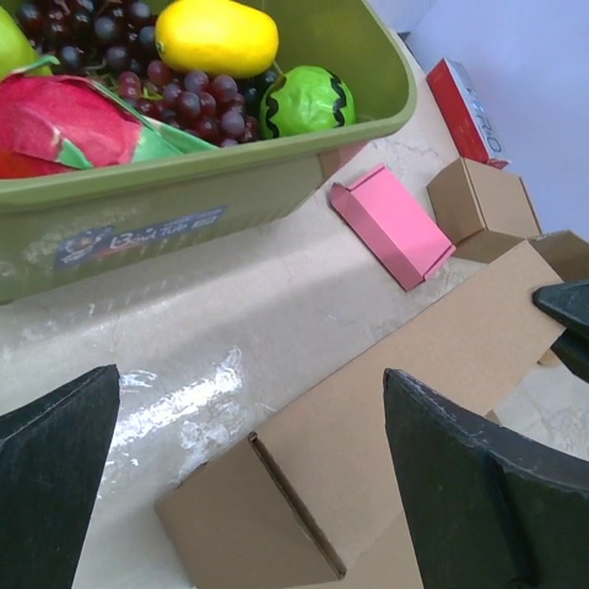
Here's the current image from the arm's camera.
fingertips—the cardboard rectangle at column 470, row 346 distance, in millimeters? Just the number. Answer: 148
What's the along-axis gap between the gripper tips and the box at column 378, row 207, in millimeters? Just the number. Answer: 333
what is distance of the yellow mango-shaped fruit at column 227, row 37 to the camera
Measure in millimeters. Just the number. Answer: 376
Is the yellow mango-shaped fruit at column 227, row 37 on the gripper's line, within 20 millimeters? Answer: no
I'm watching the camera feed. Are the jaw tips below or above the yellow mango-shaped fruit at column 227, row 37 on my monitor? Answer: below
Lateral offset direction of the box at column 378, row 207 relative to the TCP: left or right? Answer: right
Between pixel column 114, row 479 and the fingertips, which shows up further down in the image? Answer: pixel column 114, row 479
